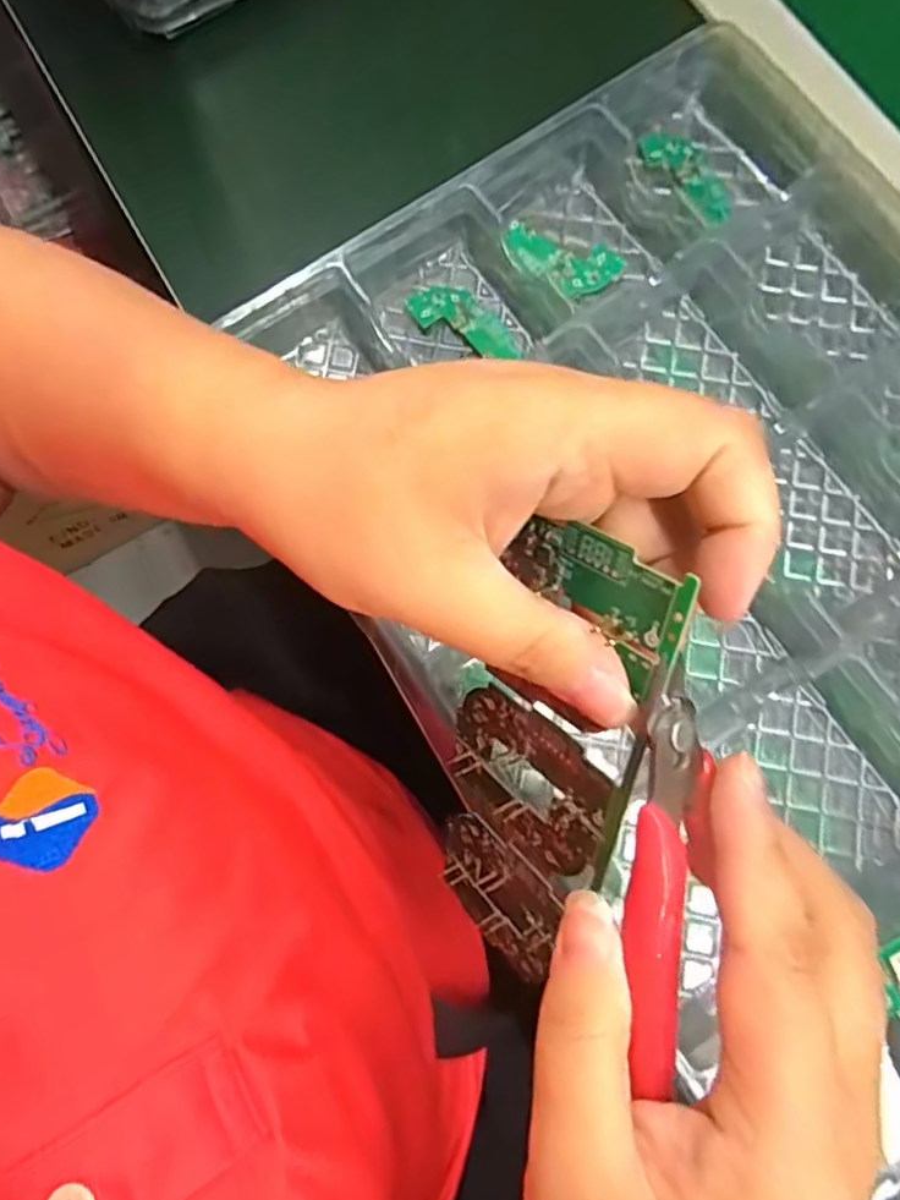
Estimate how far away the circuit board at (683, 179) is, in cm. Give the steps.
Edges: (641, 136), (729, 216)
True span ≈ 6.1 cm
Span in pixels = √((729 - 641)² + (216 - 136)²) = 119 px
Focal length ≈ 700 px
Distance from the camera = focal length × true span / span in pixels = 700 × 6.1 / 119 = 35.9 cm
